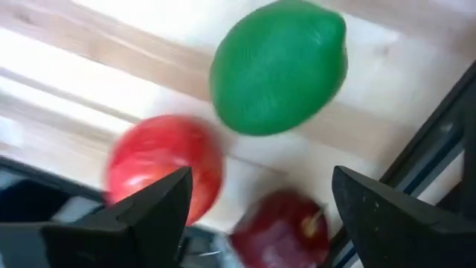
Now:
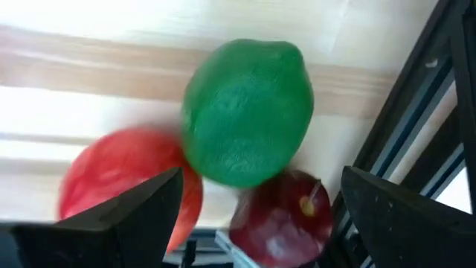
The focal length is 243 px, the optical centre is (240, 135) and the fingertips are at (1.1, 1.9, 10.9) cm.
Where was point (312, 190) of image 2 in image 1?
[315, 214]
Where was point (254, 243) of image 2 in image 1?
[253, 248]
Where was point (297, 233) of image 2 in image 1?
[294, 247]
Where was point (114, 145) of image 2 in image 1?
[155, 127]
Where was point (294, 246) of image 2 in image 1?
[289, 258]
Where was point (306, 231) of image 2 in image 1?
[302, 248]
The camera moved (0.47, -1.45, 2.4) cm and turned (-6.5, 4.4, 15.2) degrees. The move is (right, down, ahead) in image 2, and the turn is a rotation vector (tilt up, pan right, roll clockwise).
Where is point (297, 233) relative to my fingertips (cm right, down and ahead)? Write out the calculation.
Same point in image 1: (294, 247)
Lens distortion: small
Without the rotation = (294, 247) rotated by (6.5, -4.4, -15.2) degrees = (295, 199)
Disparity in y = 199 − 233 = -34 px
Pixels from centre = 199 − 135 = 64 px
Depth = (focal length × move down − pixels from centre × move ahead) ÷ disparity = (243 × (-1.45) − 64 × 2.4) ÷ (-34) = (-352.35 − 153.6) ÷ (-34) = -505.95 ÷ (-34) = 14.9 cm
Right of the camera = (x − centre x) × depth ÷ focal length = (297 − 240) × 14.9 ÷ 243 = 3.5 cm
Down from the camera = (y − centre y) × depth ÷ focal length = (233 − 135) × 14.9 ÷ 243 = 6.0 cm
Offset = (right, down, depth) − fingertips = (3.5, 6.0, 14.9) − (1.1, 1.9, 10.9) = (2.4, 4.1, 4.0) cm
Would the fingertips close on that exact spot? no
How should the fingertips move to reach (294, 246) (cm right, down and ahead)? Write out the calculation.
Same point in image 1: (289, 258)
Lens distortion: small
Without the rotation = (289, 258) rotated by (6.5, -4.4, -15.2) degrees = (293, 210)
Disparity in y = 210 − 246 = -36 px
Pixels from centre = 210 − 135 = 75 px
Depth = (focal length × move down − pixels from centre × move ahead) ÷ disparity = (243 × (-1.45) − 75 × 2.4) ÷ (-36) = (-352.35 − 180) ÷ (-36) = -532.35 ÷ (-36) = 14.8 cm
Right of the camera = (x − centre x) × depth ÷ focal length = (294 − 240) × 14.8 ÷ 243 = 3.3 cm
Down from the camera = (y − centre y) × depth ÷ focal length = (246 − 135) × 14.8 ÷ 243 = 6.8 cm
Offset = (right, down, depth) − fingertips = (3.3, 6.8, 14.8) − (1.1, 1.9, 10.9) = (2.2, 4.9, 3.9) cm
Would the fingertips close on that exact spot? no
